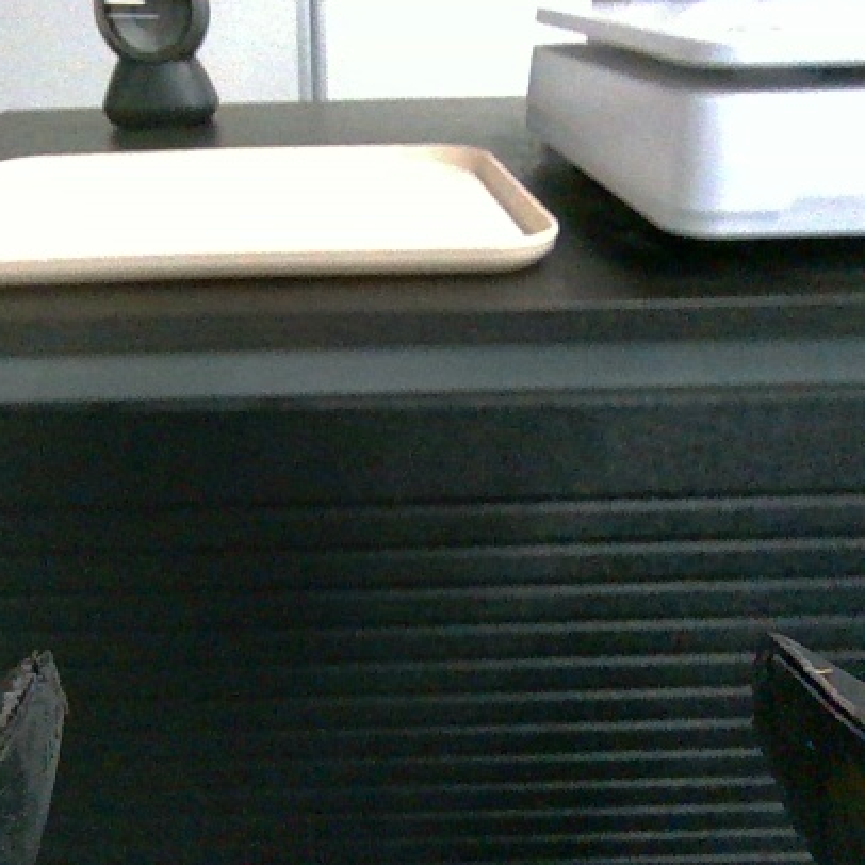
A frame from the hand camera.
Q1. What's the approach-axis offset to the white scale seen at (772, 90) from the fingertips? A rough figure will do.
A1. The fingertips would draw even with the white scale seen at (772, 90) after a forward move of 26 centimetres.

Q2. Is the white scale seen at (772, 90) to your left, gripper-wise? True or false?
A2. false

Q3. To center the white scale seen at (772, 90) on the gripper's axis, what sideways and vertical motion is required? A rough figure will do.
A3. The sideways and vertical offset from the gripper's axis to the white scale seen at (772, 90) is 16 centimetres to the right and 3 centimetres up.

